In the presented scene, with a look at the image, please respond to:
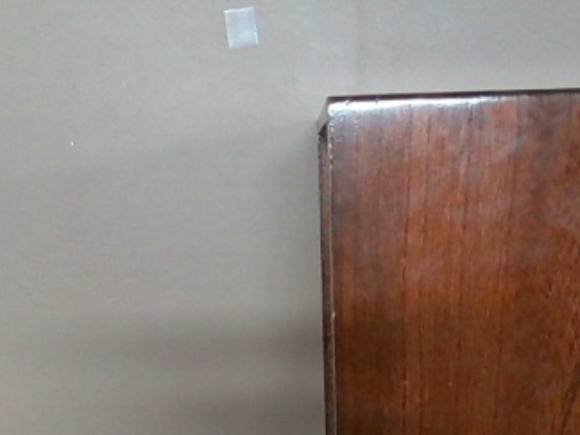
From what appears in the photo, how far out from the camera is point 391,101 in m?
0.36

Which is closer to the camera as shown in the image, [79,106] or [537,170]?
[537,170]

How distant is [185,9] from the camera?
0.55 metres

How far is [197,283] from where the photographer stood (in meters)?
0.57

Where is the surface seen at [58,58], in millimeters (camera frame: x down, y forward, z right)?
(-128, 557, -187)

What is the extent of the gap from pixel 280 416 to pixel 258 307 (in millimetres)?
95

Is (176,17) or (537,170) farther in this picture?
(176,17)

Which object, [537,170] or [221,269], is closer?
[537,170]

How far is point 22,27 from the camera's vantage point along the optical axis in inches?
21.83

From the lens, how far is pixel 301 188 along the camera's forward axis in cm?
56.5

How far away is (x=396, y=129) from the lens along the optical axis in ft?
1.17

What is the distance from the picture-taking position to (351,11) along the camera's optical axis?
21.84 inches

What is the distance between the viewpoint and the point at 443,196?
357 mm

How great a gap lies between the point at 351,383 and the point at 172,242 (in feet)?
0.82

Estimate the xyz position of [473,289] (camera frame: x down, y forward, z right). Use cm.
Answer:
(3.7, 36.0, 9.5)

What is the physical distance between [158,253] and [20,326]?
0.441ft

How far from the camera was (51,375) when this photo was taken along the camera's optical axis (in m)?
0.58

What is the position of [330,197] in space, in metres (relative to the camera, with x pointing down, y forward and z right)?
(-0.010, 0.361, 0.021)

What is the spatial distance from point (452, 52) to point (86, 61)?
0.29 metres

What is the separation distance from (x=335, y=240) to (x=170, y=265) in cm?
24.6

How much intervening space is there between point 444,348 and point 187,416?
0.958 ft
